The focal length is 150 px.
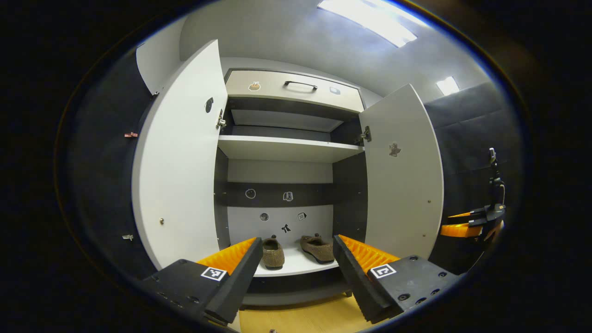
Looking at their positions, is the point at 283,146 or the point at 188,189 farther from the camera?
the point at 283,146

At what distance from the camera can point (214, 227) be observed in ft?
1.030

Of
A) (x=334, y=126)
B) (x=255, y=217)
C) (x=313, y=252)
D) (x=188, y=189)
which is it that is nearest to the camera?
(x=188, y=189)

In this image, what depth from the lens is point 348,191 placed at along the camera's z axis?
58.0 cm

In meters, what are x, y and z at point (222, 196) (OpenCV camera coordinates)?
(-0.273, 0.115, 0.499)

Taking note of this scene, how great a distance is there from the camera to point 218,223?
408 mm

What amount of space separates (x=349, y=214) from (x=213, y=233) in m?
0.496

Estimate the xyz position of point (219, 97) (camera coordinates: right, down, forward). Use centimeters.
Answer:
(-20.2, -21.6, 31.2)

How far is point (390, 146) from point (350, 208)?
12.62 inches

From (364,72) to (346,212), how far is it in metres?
2.190

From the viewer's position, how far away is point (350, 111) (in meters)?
0.505

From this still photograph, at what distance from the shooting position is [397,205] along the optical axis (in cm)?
32.1

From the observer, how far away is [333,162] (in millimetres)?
709

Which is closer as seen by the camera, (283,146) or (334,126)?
(283,146)

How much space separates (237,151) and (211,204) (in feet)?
0.893

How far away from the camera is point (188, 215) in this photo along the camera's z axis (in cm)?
19.0

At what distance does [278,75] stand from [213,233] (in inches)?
24.65

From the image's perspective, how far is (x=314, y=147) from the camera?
19.52 inches

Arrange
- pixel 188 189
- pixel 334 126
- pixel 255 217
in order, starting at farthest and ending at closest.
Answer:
pixel 334 126
pixel 255 217
pixel 188 189

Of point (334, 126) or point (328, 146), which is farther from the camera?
point (334, 126)

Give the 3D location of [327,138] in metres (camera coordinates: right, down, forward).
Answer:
(0.173, -0.191, 0.764)

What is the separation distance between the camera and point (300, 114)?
555mm

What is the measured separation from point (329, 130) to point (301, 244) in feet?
2.067
